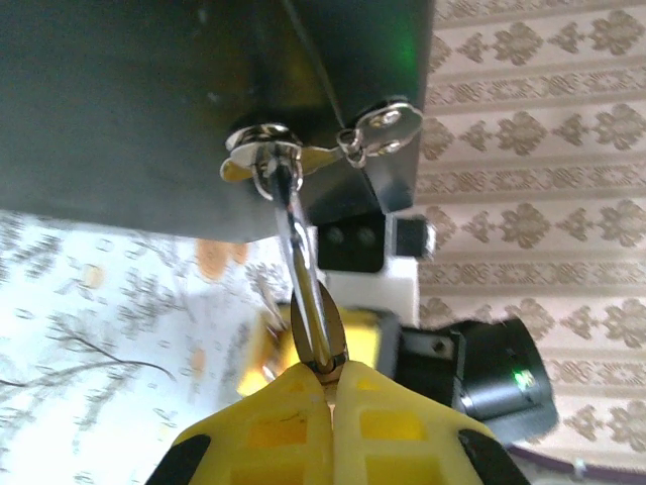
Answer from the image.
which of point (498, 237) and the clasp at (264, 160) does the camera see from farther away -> point (498, 237)
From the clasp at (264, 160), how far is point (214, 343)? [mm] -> 191
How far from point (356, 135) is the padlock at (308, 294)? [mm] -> 35
